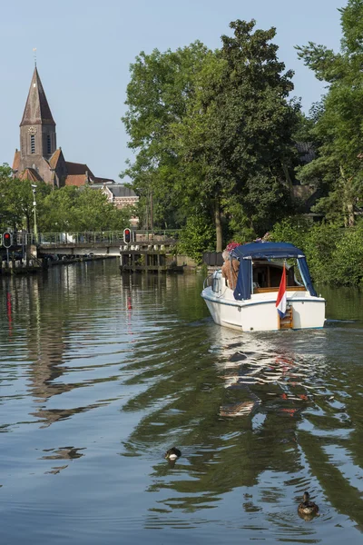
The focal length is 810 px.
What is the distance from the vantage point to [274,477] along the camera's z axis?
848 cm

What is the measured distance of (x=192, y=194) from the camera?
64250mm

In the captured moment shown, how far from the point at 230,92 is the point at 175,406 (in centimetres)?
4430

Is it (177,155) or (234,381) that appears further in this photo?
(177,155)

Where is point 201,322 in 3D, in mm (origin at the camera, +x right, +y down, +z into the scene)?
(653, 1582, 25938)

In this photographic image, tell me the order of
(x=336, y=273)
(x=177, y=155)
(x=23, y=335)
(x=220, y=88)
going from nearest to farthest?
(x=23, y=335)
(x=336, y=273)
(x=220, y=88)
(x=177, y=155)

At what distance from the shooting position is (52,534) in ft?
24.1

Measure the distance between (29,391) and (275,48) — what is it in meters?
44.5

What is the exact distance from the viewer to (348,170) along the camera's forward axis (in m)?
50.9

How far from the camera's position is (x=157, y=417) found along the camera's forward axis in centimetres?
1168

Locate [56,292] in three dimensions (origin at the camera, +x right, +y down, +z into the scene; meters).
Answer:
(-7.30, 1.14, 47.44)

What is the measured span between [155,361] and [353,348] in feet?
14.4

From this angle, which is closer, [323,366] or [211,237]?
[323,366]

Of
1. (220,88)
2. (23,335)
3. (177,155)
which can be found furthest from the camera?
(177,155)

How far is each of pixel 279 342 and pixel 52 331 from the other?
27.7 feet

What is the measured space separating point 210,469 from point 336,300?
23897mm

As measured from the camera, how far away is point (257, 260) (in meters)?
24.8

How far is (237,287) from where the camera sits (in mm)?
22688

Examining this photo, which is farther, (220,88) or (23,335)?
(220,88)

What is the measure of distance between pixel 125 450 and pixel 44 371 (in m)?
7.22

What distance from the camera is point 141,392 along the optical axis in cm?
1366

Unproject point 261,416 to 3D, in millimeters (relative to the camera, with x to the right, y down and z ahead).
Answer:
(1125, 2014, 11352)

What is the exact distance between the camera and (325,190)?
2518 inches
